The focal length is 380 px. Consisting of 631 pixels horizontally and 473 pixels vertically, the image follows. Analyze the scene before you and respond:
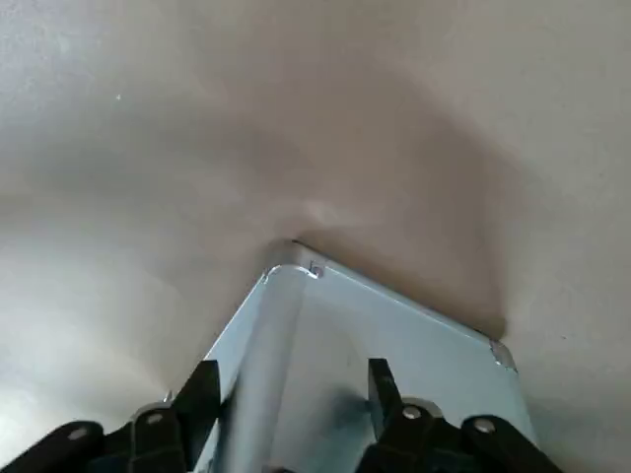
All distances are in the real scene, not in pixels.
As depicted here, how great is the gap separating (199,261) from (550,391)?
25.5 cm

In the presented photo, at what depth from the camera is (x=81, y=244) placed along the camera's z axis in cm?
22.7

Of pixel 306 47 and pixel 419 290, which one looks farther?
pixel 419 290

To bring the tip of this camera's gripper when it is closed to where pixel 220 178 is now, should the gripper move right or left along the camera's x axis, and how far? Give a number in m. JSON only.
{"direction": "left", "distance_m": 0.038}

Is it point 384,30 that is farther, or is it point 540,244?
point 540,244

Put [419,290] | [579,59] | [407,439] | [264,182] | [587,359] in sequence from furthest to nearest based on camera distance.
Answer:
1. [587,359]
2. [419,290]
3. [264,182]
4. [579,59]
5. [407,439]

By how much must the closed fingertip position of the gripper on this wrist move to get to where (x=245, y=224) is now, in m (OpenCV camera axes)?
(-0.029, -0.062, 0.045)

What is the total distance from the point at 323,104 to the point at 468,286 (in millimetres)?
127

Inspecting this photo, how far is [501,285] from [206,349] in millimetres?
206

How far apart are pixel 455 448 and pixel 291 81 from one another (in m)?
0.136

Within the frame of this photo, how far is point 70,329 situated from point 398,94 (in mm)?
291

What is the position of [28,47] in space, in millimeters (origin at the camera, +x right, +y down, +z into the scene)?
(-117, -77, 154)

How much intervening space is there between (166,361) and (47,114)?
20.1cm

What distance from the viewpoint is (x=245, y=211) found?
0.195 meters

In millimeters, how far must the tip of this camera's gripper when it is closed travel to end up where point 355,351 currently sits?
28

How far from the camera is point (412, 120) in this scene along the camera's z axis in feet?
0.508

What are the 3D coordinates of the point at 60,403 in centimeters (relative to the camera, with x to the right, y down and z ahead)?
(-25.8, 16.7, 38.1)

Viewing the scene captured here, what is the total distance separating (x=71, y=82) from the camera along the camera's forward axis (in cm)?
16.1

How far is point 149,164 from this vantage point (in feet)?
0.603

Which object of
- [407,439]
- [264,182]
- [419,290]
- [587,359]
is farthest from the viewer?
[587,359]

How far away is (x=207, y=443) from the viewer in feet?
0.426

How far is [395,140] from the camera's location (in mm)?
161

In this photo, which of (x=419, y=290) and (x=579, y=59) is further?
(x=419, y=290)

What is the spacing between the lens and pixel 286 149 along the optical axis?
17.0 centimetres

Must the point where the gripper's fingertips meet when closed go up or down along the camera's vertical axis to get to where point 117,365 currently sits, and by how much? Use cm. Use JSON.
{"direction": "down", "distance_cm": 5.2}

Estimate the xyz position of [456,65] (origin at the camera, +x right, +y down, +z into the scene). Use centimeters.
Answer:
(5.2, -6.4, 14.0)

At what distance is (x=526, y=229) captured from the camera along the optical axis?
181mm
